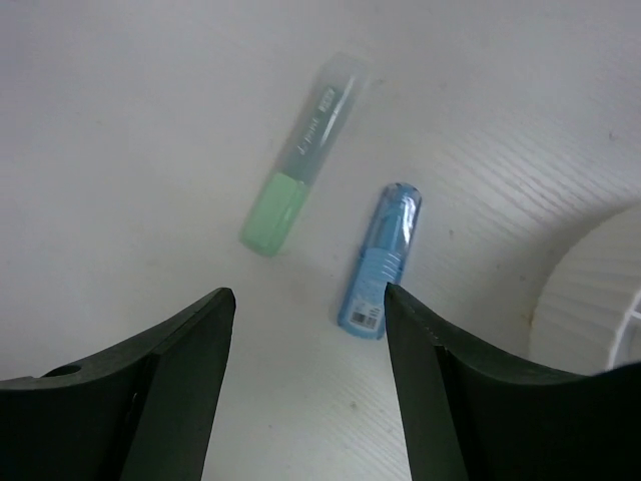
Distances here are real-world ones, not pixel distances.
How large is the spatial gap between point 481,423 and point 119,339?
24.4 cm

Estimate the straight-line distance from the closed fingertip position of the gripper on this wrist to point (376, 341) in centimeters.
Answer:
8.5

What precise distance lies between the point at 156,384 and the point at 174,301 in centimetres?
16.9

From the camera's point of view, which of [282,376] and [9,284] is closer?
[282,376]

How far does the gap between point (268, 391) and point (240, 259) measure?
7.9 centimetres

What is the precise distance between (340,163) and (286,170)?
3.0 centimetres

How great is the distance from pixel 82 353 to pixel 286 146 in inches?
7.31

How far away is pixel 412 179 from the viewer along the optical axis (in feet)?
0.706

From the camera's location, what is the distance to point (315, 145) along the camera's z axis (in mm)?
213

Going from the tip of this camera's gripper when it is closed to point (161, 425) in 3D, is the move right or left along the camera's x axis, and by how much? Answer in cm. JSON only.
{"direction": "left", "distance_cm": 2.9}

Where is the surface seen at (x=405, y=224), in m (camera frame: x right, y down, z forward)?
(0.043, -0.009, 0.204)

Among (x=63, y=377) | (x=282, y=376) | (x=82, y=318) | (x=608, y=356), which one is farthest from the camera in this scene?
(x=82, y=318)

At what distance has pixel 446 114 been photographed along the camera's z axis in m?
0.212

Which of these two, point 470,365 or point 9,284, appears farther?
point 9,284

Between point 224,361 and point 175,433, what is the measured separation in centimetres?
4.3

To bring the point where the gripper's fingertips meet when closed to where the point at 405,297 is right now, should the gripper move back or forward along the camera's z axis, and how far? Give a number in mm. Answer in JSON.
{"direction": "back", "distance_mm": 24}

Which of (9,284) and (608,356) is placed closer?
(608,356)

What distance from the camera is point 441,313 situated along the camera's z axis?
212 mm

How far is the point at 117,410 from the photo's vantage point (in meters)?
0.066

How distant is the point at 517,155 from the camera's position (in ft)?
0.675

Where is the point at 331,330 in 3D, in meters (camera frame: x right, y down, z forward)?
(0.005, 0.049, 0.223)

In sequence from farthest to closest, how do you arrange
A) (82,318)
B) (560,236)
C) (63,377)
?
1. (82,318)
2. (560,236)
3. (63,377)

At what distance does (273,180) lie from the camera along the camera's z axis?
0.214m

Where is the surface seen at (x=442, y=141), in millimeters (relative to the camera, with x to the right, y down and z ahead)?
(64, -55, 212)

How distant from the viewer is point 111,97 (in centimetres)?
24.8

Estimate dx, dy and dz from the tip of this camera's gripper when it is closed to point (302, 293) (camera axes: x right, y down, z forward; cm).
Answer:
(-0.6, 0.9, 7.7)

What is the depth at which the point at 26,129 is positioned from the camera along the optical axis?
0.852ft
